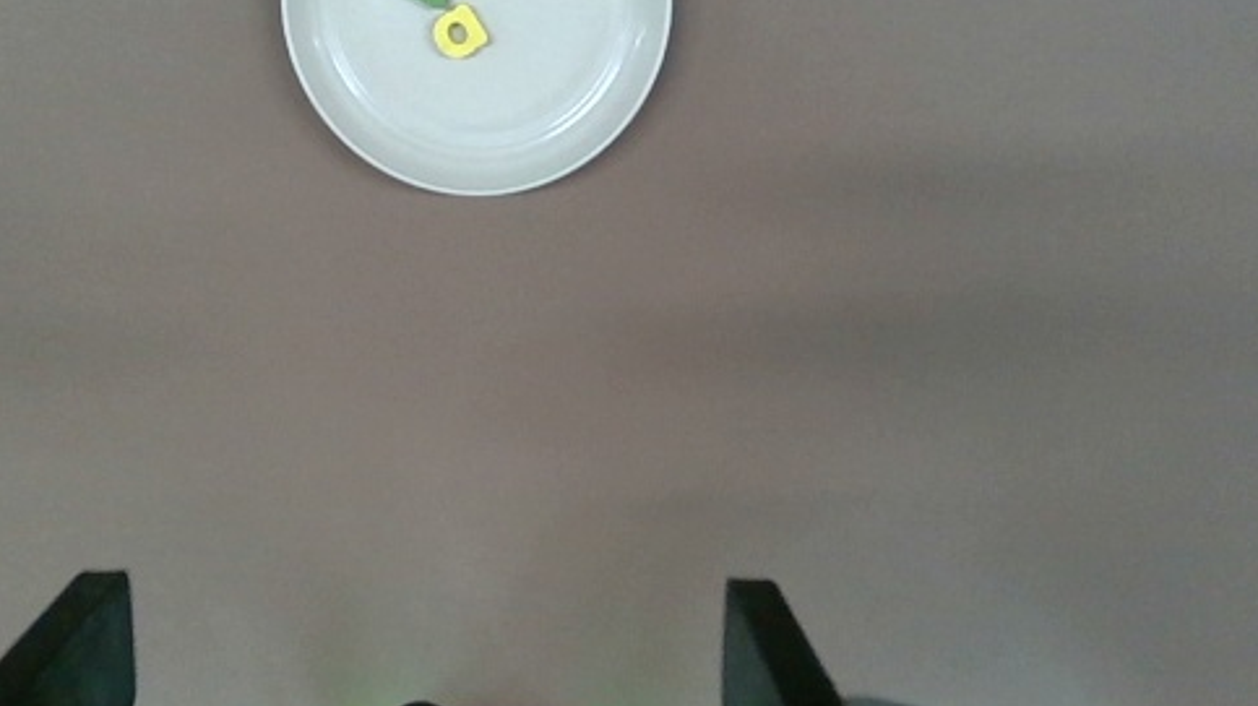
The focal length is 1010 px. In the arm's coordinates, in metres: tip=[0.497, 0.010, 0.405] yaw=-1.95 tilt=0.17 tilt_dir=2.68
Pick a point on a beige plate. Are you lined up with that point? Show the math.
Beige plate: at (524, 113)
Where the gripper would land: (485, 138)
Offset right in the image ≈ 0.022 m
Offset up in the image ≈ 0.013 m
Image right, in the arm's axes = (cos(yaw), sin(yaw)) = (cos(-1.95), sin(-1.95)) = (-0.370, -0.929)
Image up, in the arm's axes = (-sin(yaw), cos(yaw)) = (0.929, -0.370)
Move = offset right × image right + offset up × image up = 0.022 × (-0.370, -0.929) + 0.013 × (0.929, -0.370) = (0.004, -0.025) m
New position = tip + move = (0.497, 0.010) + (0.004, -0.025) = (0.501, -0.015) m
Length of the move = √(0.004² + (-0.025)²) = 0.025 m
Lined up (within 0.02 m)? 0.025 ≥ 0.02, so no
